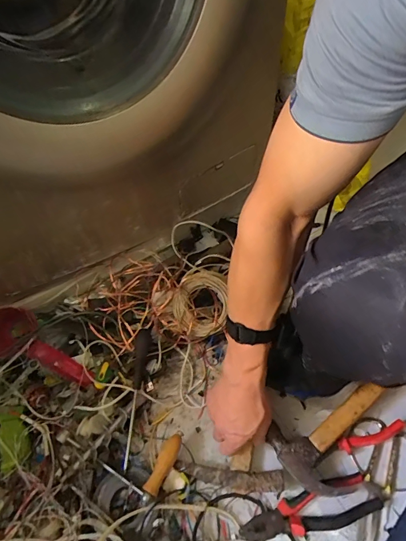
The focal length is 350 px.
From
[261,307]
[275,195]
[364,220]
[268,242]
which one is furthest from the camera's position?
[261,307]

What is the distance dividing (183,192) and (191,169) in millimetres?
47

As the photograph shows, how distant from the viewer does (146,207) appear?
600mm

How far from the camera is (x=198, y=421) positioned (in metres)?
0.609

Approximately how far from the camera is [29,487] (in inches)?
21.34

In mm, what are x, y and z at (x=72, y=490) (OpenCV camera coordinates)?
(-194, 327, 529)

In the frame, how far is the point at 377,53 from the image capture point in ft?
0.703

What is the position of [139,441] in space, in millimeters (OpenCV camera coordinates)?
(-104, 277, 577)

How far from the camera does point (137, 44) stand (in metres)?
0.489

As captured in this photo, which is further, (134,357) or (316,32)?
(134,357)

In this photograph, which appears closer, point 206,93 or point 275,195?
point 275,195

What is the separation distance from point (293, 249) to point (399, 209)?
6.28 inches

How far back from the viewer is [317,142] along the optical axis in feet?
0.913

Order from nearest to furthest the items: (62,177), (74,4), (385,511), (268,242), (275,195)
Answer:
(275,195) < (268,242) < (62,177) < (385,511) < (74,4)

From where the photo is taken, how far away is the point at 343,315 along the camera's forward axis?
21.8 centimetres

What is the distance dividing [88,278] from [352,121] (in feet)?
1.870

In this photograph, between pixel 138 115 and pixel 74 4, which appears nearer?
pixel 138 115

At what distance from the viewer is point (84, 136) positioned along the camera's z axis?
1.481 feet

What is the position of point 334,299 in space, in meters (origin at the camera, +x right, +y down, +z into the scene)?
(0.081, 0.017, 0.220)

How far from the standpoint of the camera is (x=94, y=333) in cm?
63.1

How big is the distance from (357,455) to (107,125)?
0.603m

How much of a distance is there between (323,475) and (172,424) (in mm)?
242

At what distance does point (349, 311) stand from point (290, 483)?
439mm
